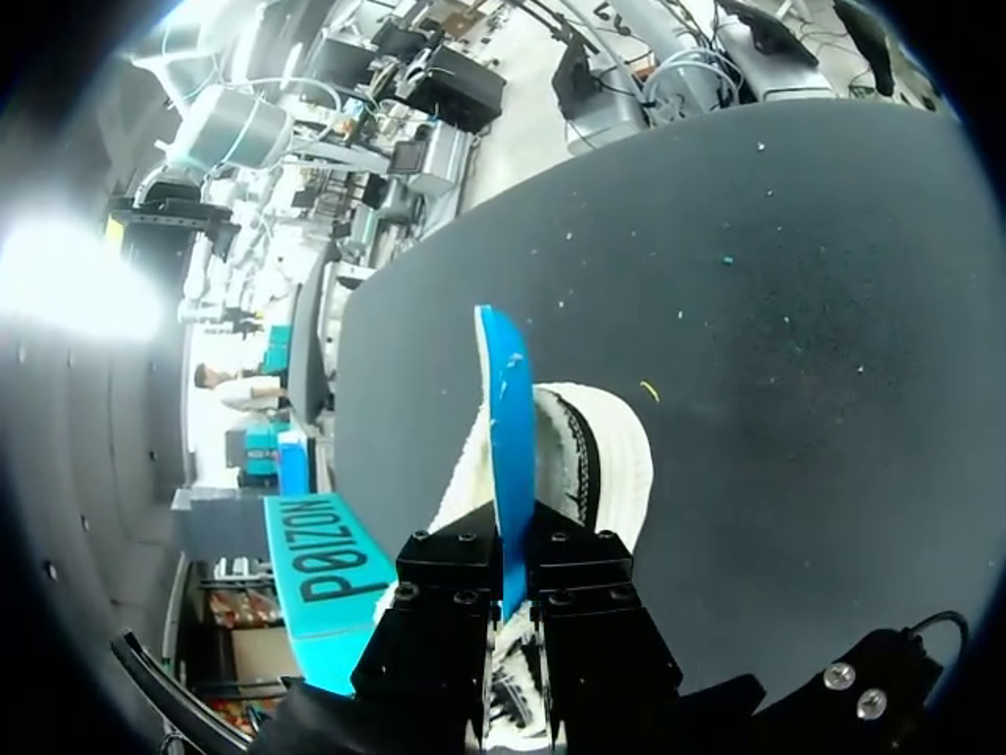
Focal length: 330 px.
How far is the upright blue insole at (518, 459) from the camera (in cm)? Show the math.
Physical size ≈ 1.3 cm
Edges: (492, 461), (536, 458)
Size in pixels = √((536 − 492)² + (461 − 458)²) = 44 px
Depth = focal length × physical size / size in pixels = 330 × 1.3 / 44 = 9.8 cm
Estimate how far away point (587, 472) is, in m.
0.12
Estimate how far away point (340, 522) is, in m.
0.45
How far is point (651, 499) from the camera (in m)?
0.14
